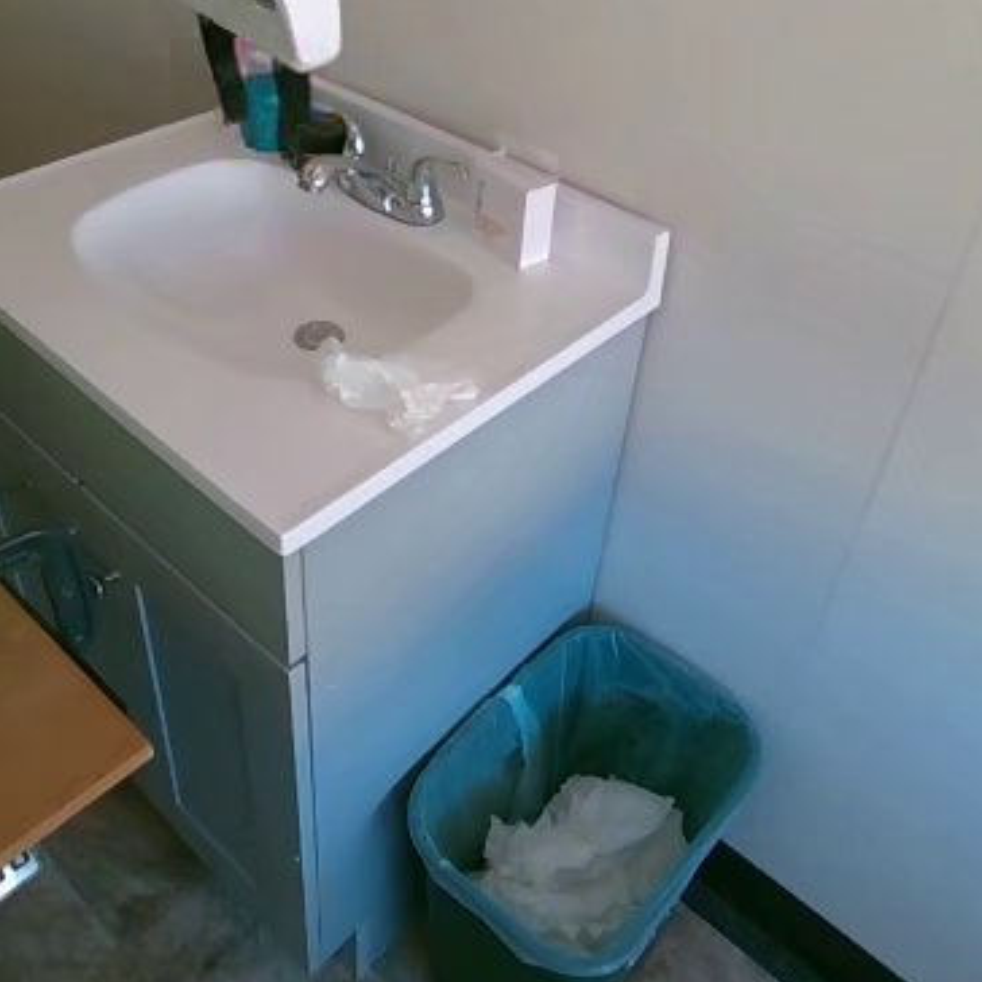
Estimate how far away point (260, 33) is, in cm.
80.6
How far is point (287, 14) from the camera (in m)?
0.758
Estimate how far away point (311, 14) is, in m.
0.765
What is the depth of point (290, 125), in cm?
86.1
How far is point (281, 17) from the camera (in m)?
0.772
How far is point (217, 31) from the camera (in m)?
0.881
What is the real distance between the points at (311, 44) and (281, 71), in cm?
5.2
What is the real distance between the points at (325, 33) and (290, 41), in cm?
2.7
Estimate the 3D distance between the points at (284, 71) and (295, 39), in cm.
5.6
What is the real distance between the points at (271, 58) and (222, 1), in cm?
6.2
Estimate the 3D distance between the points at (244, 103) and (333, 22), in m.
0.180
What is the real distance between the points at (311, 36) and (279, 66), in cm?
5.6
